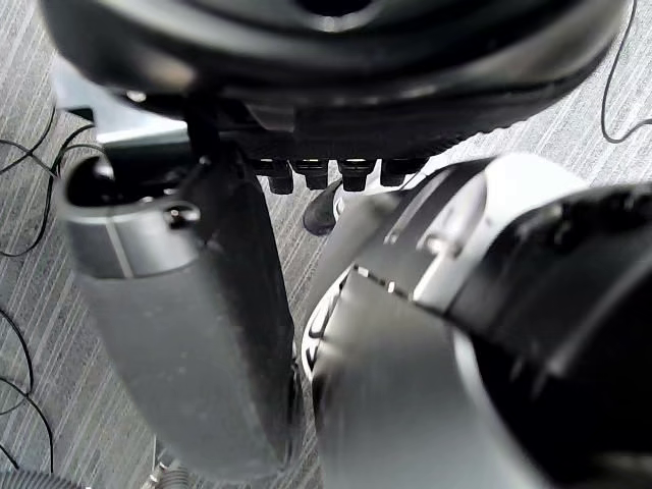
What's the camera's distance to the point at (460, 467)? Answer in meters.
0.056 m
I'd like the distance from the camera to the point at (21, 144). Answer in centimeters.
59.3 cm
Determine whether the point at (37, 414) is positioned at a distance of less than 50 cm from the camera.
No
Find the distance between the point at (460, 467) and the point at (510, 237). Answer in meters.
0.044 m
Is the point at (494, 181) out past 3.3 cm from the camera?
Yes
